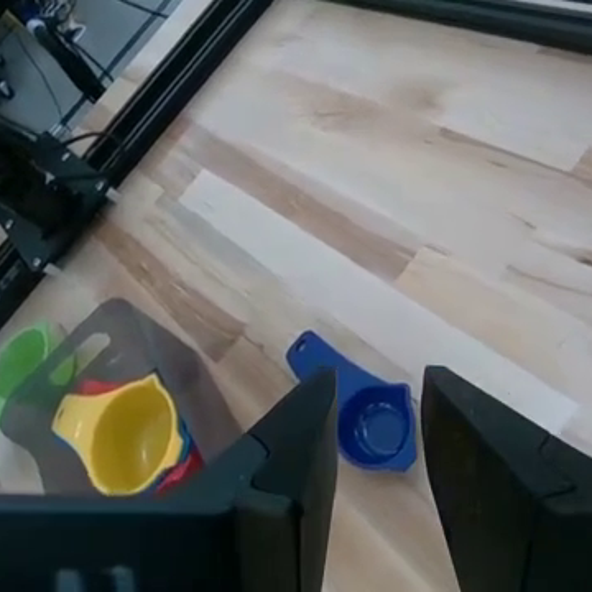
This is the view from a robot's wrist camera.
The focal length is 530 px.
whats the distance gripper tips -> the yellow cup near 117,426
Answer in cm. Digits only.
32.2
